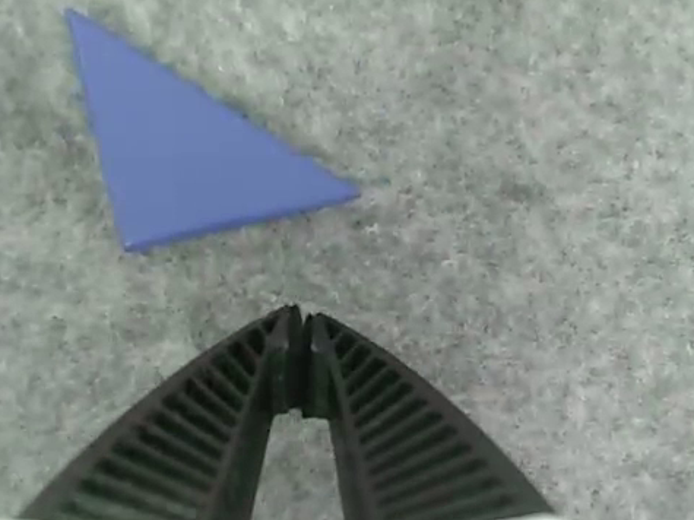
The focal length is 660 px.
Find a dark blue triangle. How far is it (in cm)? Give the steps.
Location: (192, 170)
Edges: (123, 245), (215, 99)
Size in the image = √((215 − 123)² + (245 − 99)²) = 173 px
Real size ≈ 3.3 cm
Depth = focal length × real size / size in the image = 660 × 3.3 / 173 = 12.6 cm
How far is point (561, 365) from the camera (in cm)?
14.6
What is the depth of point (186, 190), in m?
0.126
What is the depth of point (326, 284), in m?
0.139
